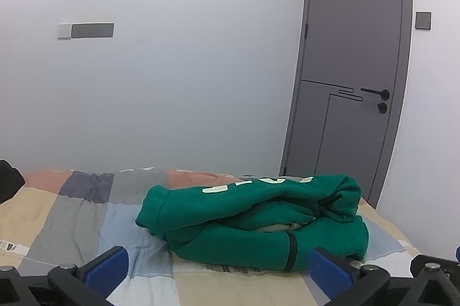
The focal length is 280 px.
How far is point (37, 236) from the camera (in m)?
0.56
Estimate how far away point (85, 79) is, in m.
1.51
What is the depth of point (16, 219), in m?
0.60
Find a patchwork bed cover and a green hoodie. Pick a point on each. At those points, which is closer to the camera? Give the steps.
Patchwork bed cover: pixel (43, 219), depth ~ 63.1 cm
Green hoodie: pixel (253, 226), depth ~ 55.4 cm
Comparison: 55.4 < 63.1
Closer: green hoodie
